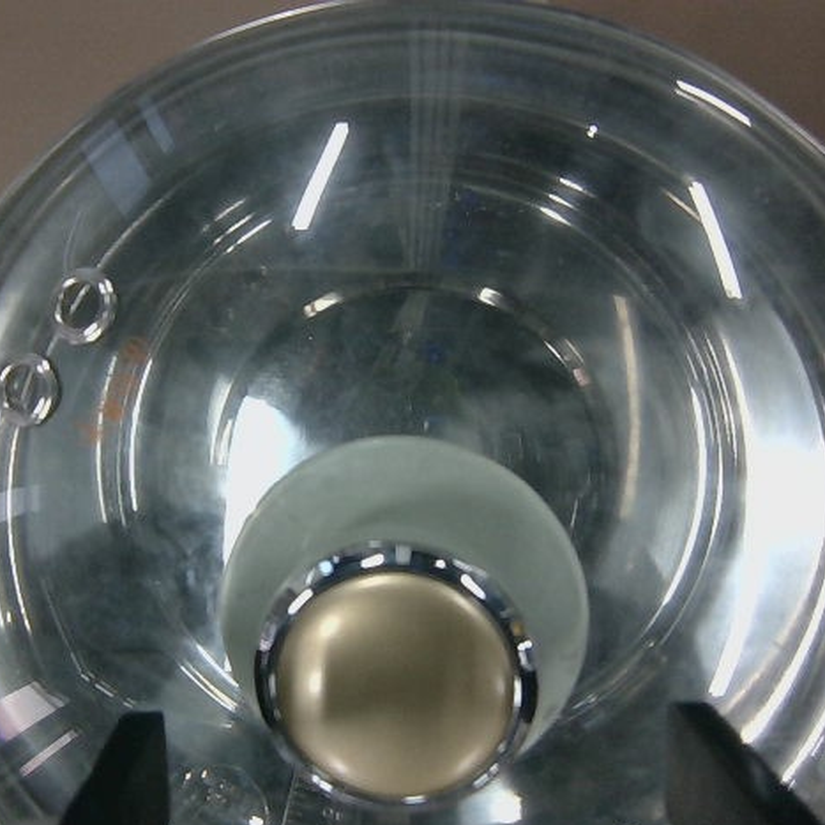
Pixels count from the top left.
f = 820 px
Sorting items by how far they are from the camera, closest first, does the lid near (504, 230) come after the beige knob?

Yes.

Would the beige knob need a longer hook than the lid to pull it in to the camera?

No.

